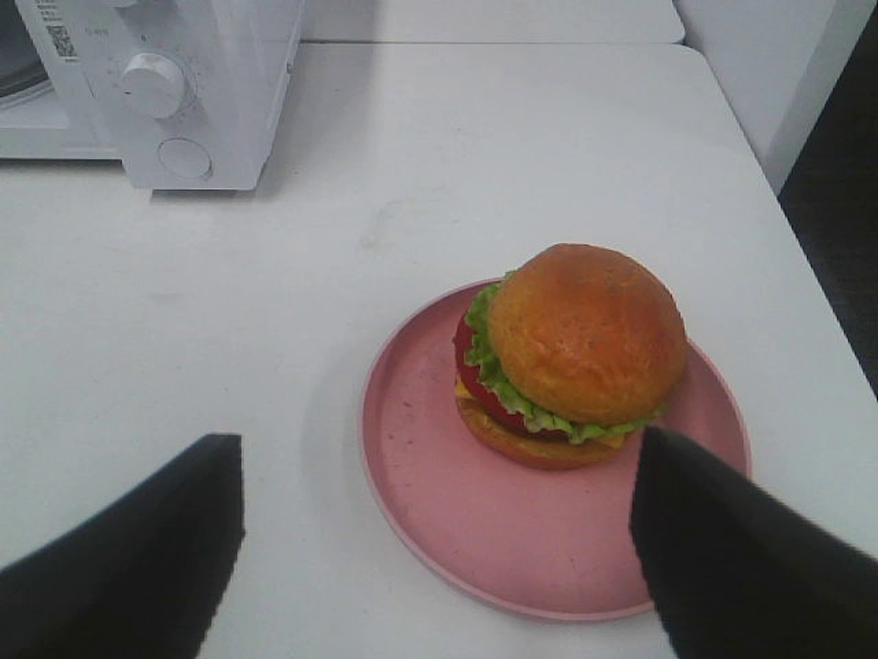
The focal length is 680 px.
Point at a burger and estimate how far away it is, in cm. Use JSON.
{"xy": [571, 346], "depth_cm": 32.3}
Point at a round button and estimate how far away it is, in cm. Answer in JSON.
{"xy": [184, 157], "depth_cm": 49.2}
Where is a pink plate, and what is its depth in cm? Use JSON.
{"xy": [531, 541], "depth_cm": 35.4}
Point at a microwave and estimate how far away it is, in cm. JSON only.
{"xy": [169, 88], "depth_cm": 43.2}
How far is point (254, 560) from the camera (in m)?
0.35
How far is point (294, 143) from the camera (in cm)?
58.0
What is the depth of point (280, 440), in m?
0.40
